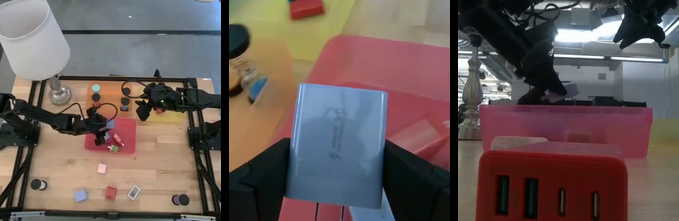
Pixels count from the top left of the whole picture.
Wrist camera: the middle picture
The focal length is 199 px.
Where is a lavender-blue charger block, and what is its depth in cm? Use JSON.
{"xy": [337, 146], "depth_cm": 9.1}
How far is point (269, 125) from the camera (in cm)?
25.4
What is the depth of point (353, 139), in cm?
9.1
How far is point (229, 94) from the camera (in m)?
0.289
